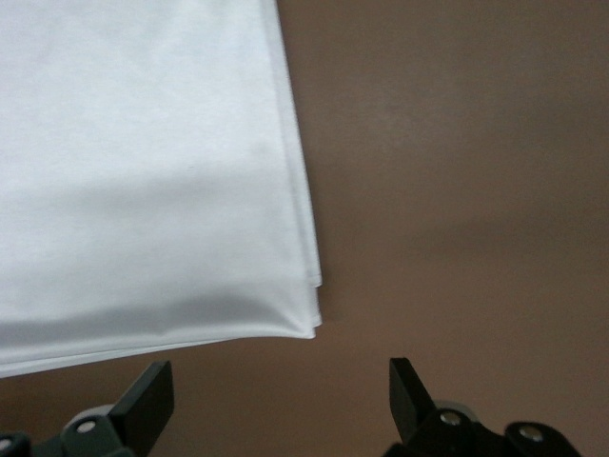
How far off is the spot at pixel (174,321) from whoever took this picture? Tell me briefly.
Close to 32 centimeters.

Which lies at a shorter distance from the camera: the spot at pixel (267,418) or the spot at pixel (170,105)? Answer in a sentence.
The spot at pixel (170,105) is closest.

What depth does the camera see the spot at pixel (424,224) at? Answer in a sentence.
The camera is 32 centimeters from the spot at pixel (424,224).

What's the straight distance from the spot at pixel (442,317) over to the spot at pixel (267,418)? Tell me briefly.
Just about 19 centimeters.

